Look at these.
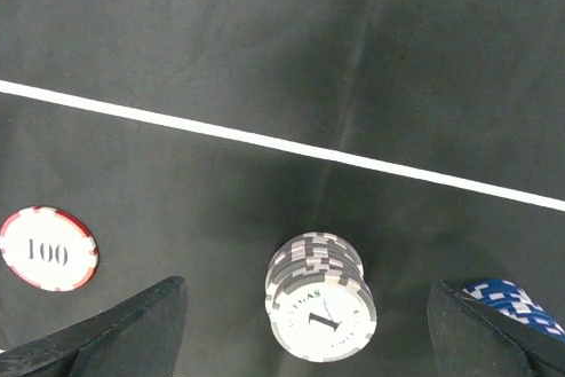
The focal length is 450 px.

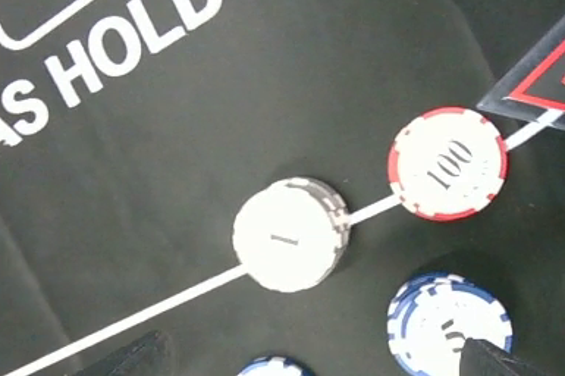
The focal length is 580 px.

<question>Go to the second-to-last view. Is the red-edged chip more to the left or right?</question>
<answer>Left</answer>
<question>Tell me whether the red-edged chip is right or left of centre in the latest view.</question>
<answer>Right</answer>
